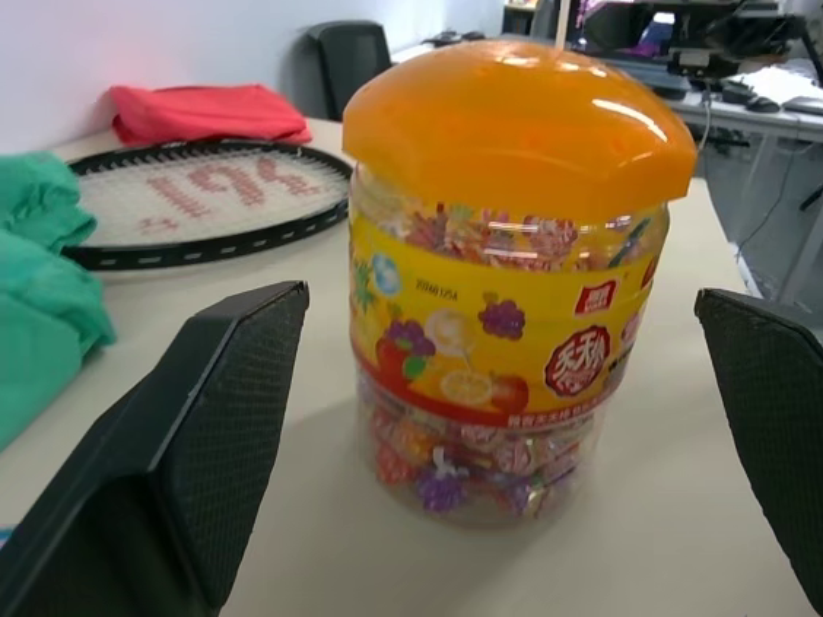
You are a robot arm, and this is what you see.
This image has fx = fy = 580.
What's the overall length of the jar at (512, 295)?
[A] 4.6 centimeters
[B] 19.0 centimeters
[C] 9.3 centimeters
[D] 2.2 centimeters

B

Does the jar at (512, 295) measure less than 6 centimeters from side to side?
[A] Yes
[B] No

B

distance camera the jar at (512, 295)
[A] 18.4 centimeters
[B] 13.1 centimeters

A

